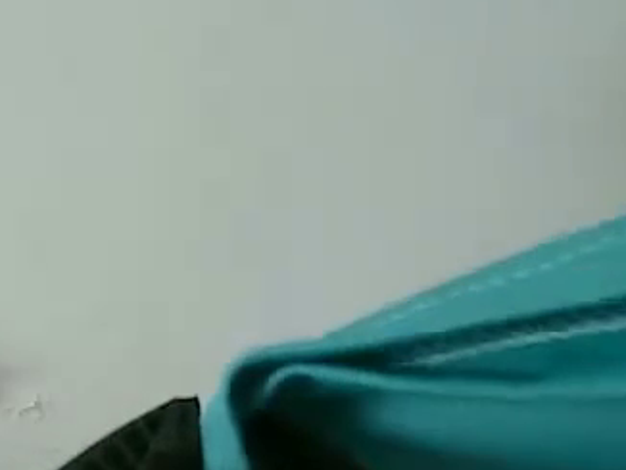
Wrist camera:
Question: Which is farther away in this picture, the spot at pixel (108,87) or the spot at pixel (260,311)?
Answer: I think the spot at pixel (260,311).

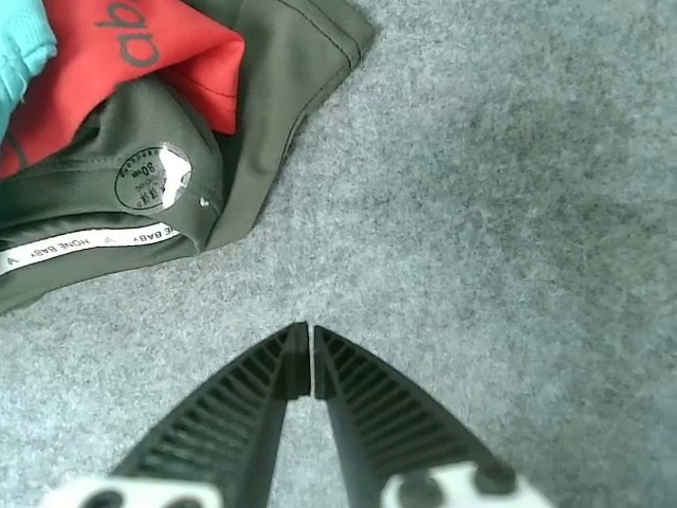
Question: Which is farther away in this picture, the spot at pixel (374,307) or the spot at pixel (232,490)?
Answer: I think the spot at pixel (374,307).

